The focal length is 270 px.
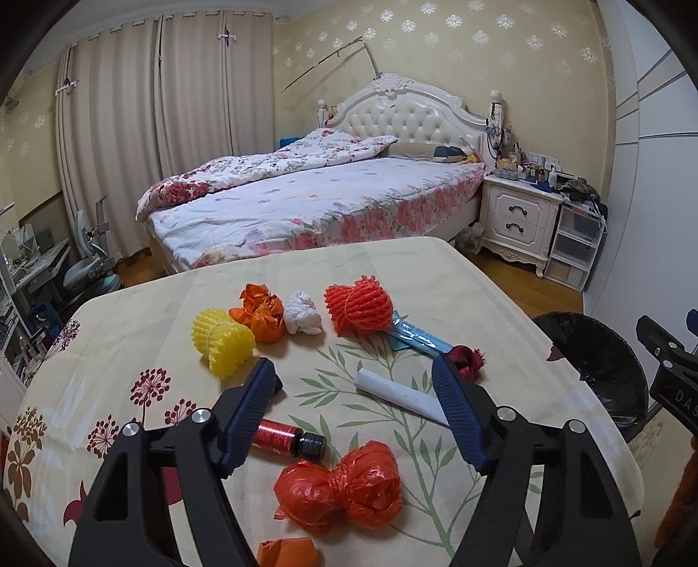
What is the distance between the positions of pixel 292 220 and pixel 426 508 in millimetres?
615

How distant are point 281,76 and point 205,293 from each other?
130.71 inches

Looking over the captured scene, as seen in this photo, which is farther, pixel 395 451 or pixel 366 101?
pixel 366 101

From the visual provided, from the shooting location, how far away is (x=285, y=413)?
7.81 inches

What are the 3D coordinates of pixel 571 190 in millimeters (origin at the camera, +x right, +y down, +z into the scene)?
(1335, -629, 1132)

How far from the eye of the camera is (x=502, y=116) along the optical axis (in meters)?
1.38

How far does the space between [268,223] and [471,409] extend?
604mm

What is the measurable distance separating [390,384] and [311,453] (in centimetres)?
8.2

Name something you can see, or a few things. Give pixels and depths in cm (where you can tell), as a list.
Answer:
- floral tablecloth (144, 314): 31.2 cm
- red bottle (284, 438): 15.9 cm
- orange scrap (286, 553)

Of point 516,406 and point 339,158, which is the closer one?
point 516,406

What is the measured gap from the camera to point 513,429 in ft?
0.21

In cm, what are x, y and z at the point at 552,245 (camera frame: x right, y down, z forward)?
(127.5, -30.7, 134.4)

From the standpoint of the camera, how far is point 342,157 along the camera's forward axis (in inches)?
59.54

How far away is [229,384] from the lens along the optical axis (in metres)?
0.22

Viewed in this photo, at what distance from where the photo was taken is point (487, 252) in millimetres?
1729

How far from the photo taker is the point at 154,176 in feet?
6.02

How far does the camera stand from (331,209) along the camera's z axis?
0.70 m

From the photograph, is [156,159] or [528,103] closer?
[528,103]
